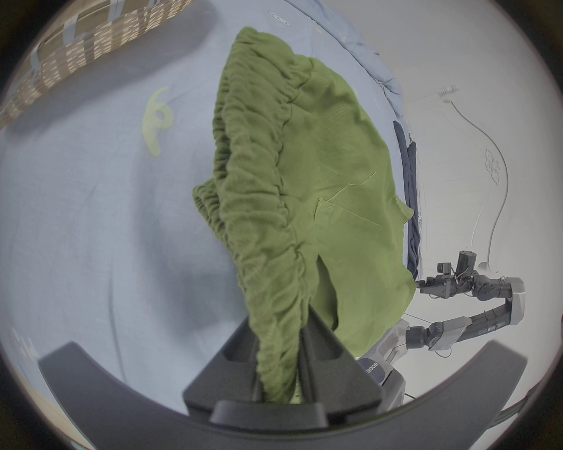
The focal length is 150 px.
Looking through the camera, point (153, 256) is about 7.4 cm away.
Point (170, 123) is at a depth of 7.7 cm.
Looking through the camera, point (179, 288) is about 8.2 cm away.
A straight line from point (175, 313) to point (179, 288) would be 1.8 cm long.
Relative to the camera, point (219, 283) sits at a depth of 9.8 cm.
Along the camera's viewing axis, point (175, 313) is 7.9 cm out.
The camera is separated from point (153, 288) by 7.2 cm.
